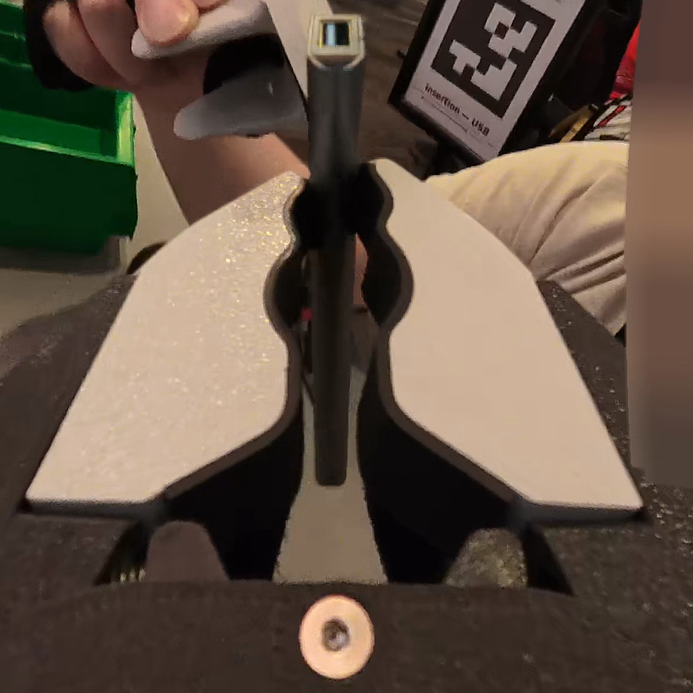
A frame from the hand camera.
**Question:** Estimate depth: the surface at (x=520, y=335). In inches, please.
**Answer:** Approximately 3.4 in

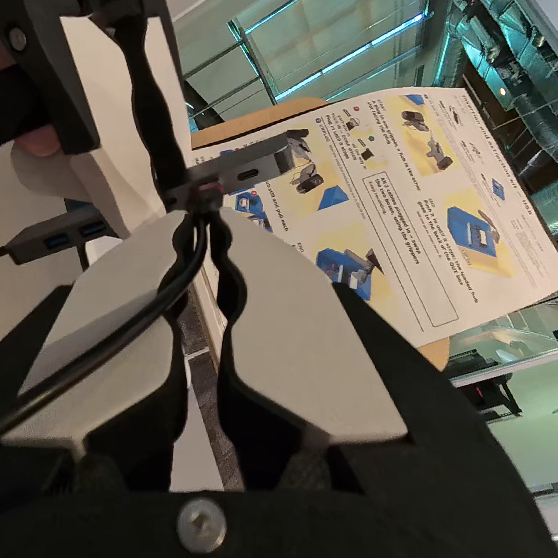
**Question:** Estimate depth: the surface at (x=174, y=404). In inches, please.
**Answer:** Approximately 2.8 in

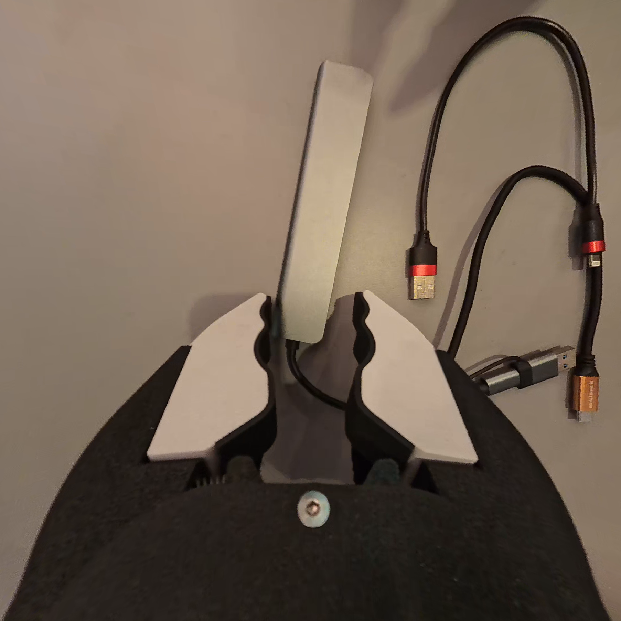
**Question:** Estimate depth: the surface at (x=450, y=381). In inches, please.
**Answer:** Approximately 3.1 in

